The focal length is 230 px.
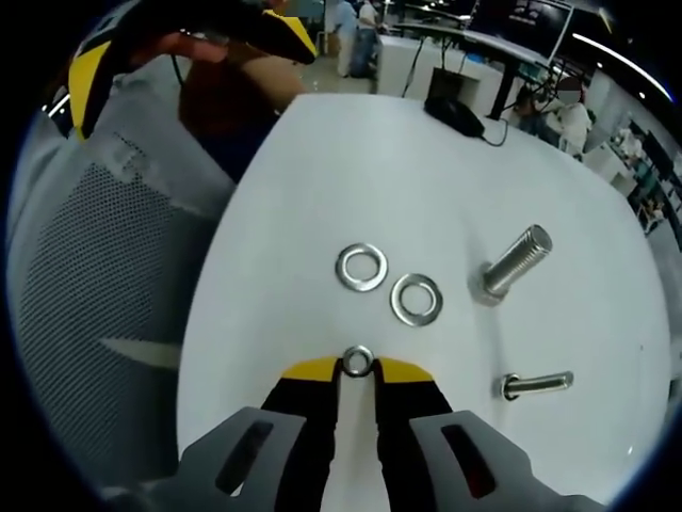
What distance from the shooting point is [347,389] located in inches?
4.59

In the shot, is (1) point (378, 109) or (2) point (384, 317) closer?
(2) point (384, 317)

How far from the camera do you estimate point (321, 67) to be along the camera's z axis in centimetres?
323.8

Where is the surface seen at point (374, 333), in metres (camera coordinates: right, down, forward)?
(0.016, 0.045, 0.134)

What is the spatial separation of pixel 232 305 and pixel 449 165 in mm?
252

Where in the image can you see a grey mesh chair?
(96,267)

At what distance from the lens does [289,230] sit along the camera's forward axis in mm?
172

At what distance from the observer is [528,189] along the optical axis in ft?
0.71

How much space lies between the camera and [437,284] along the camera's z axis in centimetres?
15.1

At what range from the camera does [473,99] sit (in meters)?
1.36

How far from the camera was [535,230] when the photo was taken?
0.302 feet

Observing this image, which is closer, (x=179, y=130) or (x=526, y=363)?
(x=526, y=363)

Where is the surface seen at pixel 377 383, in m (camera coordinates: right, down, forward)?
(0.013, 0.055, 0.090)

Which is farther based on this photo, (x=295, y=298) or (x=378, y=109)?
(x=378, y=109)

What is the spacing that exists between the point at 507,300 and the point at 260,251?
196 millimetres

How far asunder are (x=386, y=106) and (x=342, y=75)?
379.6 centimetres

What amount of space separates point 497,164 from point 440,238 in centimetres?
17.9

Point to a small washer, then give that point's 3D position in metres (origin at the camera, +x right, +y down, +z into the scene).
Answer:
(358,362), at (0.006, 0.060, 0.125)

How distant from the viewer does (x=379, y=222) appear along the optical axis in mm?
177
